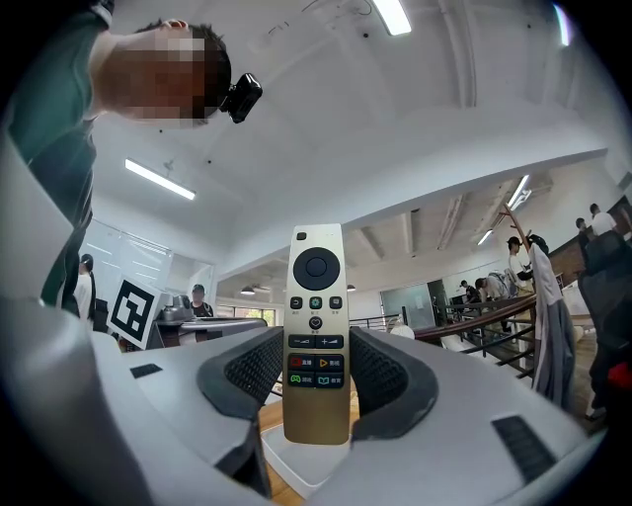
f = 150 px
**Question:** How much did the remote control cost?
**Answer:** The photo doesn't show what the remote control cost, so I can't tell.

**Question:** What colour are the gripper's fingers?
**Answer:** Black or dark grey

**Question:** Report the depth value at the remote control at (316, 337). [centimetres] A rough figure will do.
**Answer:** 10 cm

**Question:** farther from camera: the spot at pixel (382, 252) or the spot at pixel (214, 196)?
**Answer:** The spot at pixel (382, 252)

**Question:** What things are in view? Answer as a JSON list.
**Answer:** ["remote control", "gripper", "people", "black-and-white square marker", "ceiling lights", "railing", "hanging grey garment", "black chair", "white tray"]

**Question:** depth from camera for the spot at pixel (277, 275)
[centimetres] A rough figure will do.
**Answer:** 607 cm

